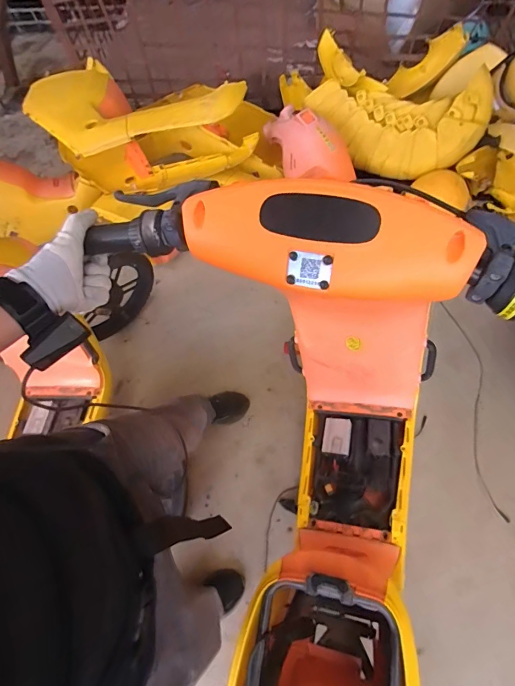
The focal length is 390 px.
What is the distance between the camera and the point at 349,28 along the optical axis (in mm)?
1476

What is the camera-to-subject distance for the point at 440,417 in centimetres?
142.0

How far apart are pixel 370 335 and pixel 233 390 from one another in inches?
25.53

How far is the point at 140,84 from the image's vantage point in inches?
67.19

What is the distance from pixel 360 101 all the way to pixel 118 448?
1432mm

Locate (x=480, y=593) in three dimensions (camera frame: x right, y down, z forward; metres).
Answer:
(0.661, 0.744, 1.152)

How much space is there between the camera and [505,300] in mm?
350

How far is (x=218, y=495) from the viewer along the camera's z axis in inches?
50.94

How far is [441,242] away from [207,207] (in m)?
0.24

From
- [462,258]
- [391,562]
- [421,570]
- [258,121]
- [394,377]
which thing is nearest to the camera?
[462,258]

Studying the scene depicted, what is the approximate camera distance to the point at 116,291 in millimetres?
1351

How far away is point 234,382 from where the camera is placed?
1438mm

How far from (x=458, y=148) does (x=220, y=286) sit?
976mm

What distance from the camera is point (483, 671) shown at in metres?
1.07

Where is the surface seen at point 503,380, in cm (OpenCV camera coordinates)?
(88.2, 13.5, 139.4)

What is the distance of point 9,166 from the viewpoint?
157.9 cm

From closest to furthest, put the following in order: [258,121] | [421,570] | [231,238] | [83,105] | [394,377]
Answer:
[231,238], [394,377], [421,570], [83,105], [258,121]

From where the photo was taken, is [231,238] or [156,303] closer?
[231,238]

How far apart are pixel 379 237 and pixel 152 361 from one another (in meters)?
1.25

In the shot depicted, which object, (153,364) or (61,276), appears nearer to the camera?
(61,276)

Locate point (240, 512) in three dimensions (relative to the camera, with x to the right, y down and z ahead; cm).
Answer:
(-5.5, 55.7, 127.8)

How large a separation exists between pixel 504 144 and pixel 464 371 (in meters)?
0.85

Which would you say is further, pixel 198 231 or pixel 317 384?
pixel 317 384
